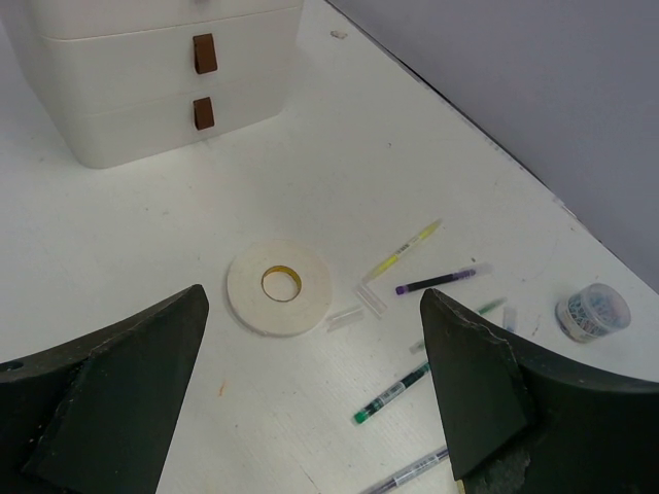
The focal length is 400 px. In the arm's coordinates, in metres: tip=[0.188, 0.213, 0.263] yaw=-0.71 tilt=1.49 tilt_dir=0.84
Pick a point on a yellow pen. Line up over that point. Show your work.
Yellow pen: at (428, 231)
Going straight down, the gripper lands at: (249, 427)
Offset right in the image ≈ 0.202 m
Offset up in the image ≈ 0.249 m
Image right, in the arm's axes = (cos(yaw), sin(yaw)) = (cos(-0.71), sin(-0.71)) = (0.758, -0.652)
Image up, in the arm's axes = (-sin(yaw), cos(yaw)) = (0.652, 0.758)
Move = offset right × image right + offset up × image up = 0.202 × (0.758, -0.652) + 0.249 × (0.652, 0.758) = (0.315, 0.057) m
Target = tip + move = (0.188, 0.213) + (0.315, 0.057) = (0.503, 0.270) m
Length of the move = √(0.315² + 0.057²) = 0.320 m
Lined up before the move (within 0.02 m)? 0.320 ≥ 0.02, so no
